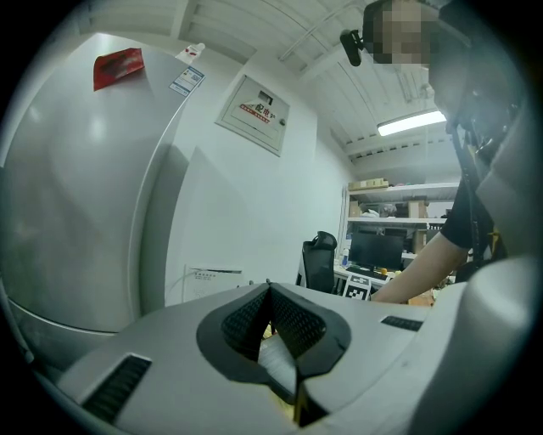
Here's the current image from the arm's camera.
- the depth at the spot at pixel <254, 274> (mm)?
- 743 mm
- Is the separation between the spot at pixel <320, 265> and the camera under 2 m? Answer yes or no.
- yes
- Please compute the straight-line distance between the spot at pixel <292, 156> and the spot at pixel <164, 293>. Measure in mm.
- 1167 mm
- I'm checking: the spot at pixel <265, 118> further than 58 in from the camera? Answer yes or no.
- no
